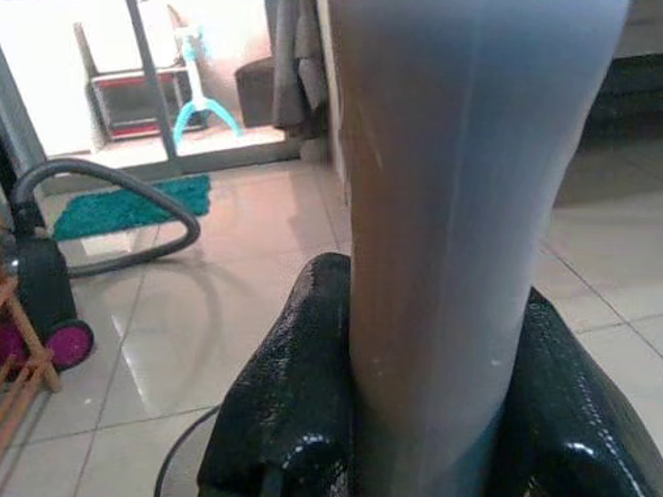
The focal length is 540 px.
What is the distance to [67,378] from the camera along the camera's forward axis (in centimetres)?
107.0

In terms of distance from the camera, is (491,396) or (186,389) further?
(186,389)

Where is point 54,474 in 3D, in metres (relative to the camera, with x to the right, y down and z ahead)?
(-0.444, 0.362, 0.897)

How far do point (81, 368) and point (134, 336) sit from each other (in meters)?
0.113

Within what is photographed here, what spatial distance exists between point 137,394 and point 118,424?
6.6 cm

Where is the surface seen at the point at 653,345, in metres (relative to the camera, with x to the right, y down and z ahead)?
(0.596, 0.181, 0.953)

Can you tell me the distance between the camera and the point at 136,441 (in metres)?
0.928

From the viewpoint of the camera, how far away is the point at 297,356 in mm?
63

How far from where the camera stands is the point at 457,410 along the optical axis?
0.060 metres

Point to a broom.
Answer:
[467, 182]

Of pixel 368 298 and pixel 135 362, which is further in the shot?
pixel 135 362

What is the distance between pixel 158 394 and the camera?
1007 mm

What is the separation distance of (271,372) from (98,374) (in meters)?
1.121

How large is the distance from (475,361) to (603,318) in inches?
43.94

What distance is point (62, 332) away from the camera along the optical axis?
3.458ft

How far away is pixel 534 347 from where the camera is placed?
0.066 meters

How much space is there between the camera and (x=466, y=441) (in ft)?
0.206
